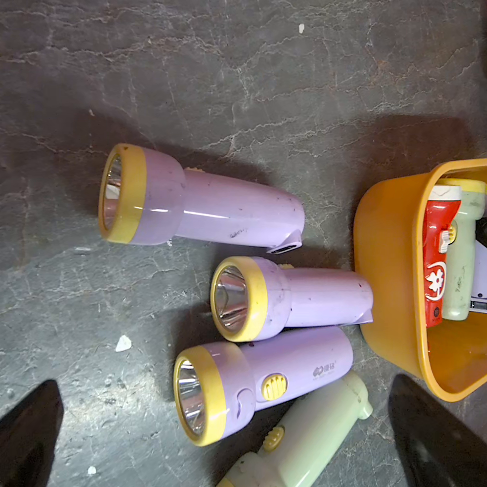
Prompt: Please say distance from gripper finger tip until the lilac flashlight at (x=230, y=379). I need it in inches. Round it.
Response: 3 inches

